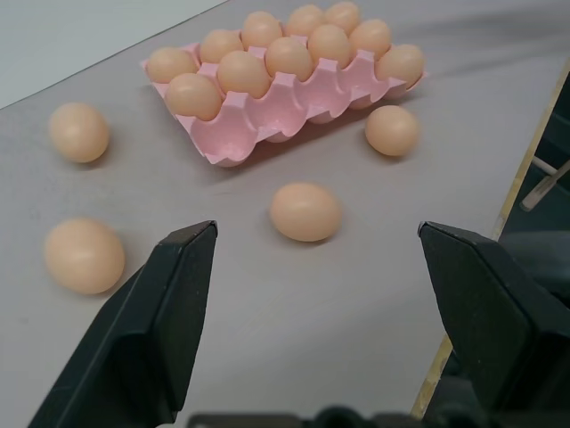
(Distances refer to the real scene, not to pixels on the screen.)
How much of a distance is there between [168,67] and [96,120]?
0.233 ft

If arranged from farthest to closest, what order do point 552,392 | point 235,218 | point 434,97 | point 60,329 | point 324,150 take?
point 434,97 → point 324,150 → point 235,218 → point 60,329 → point 552,392

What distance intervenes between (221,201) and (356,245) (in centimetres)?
10.0

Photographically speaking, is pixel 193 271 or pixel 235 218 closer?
pixel 193 271

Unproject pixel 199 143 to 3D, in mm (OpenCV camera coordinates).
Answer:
(-63, -54, 256)

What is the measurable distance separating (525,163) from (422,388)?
22.6 cm

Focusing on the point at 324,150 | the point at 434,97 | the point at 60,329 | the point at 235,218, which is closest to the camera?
the point at 60,329

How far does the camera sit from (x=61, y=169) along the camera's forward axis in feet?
0.835

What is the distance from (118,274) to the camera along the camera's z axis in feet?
0.658

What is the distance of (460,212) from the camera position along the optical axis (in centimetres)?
26.5

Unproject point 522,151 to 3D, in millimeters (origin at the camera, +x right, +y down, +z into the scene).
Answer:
(215, -59, 313)

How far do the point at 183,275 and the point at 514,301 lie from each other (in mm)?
64

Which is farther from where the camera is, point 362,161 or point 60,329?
point 362,161

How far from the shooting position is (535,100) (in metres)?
0.357

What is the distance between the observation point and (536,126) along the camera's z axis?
0.336 m

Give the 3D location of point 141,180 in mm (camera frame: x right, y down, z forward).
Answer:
(-106, -26, 255)

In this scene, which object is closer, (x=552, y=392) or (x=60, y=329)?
(x=552, y=392)

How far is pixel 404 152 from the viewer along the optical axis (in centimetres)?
28.1

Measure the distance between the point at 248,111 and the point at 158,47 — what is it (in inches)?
6.33

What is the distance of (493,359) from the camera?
69 millimetres

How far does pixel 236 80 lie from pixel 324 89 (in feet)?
0.251

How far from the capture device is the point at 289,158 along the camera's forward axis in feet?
0.921

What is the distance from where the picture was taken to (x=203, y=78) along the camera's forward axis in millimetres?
268
